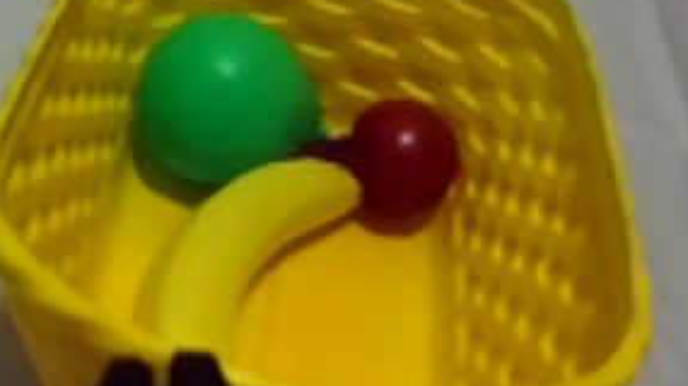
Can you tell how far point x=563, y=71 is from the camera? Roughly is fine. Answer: Roughly 13 in.
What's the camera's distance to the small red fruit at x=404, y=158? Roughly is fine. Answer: It's roughly 14 in from the lens.
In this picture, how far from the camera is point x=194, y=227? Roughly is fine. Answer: 12 in from the camera.
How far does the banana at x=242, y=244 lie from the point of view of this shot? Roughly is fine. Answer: The camera is 12 in from the banana at x=242, y=244.
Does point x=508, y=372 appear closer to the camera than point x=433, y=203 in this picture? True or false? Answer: True.
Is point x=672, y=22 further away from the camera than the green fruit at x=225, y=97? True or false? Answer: True.
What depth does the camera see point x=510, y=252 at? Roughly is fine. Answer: 13 in.
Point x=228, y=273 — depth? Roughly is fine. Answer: Roughly 12 in.
